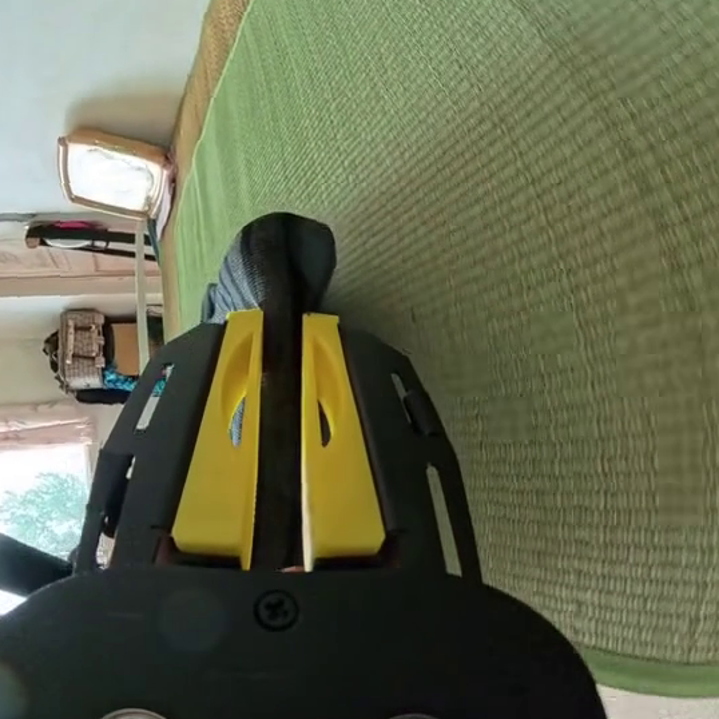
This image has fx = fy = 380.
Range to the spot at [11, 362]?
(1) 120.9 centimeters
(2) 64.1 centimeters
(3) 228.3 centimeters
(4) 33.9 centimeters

(3)

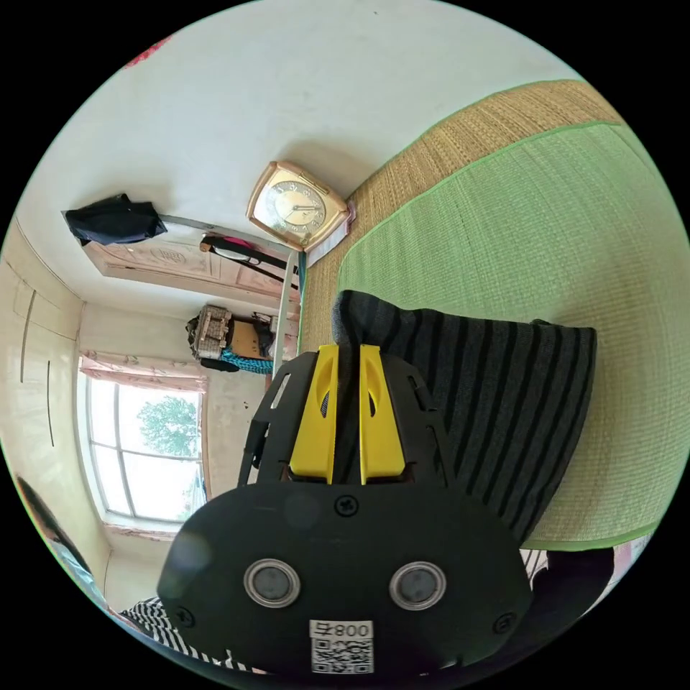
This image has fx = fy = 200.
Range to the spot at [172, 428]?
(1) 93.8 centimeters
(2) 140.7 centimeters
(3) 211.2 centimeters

(3)

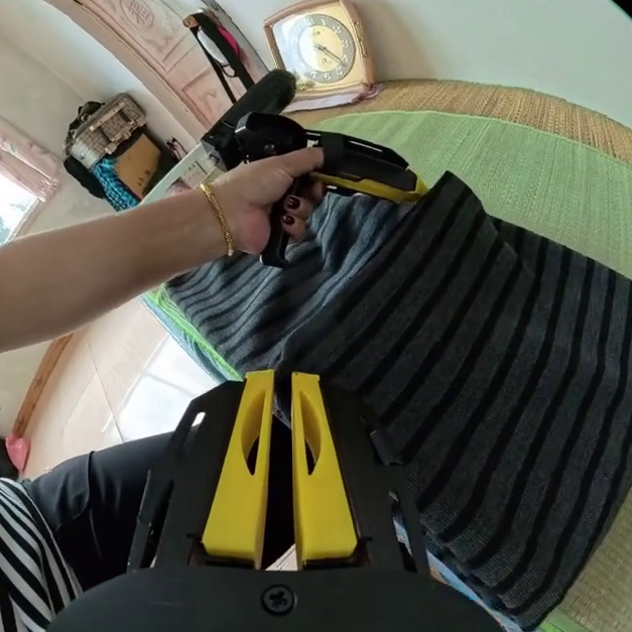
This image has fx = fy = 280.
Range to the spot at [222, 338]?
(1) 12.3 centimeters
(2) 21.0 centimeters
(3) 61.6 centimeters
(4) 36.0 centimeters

(4)

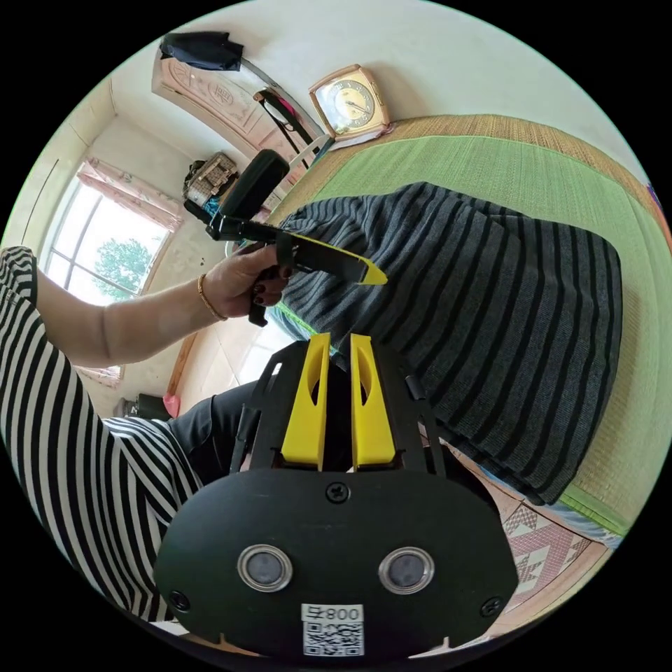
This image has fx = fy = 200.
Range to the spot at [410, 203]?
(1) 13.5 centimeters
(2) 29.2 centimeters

(2)

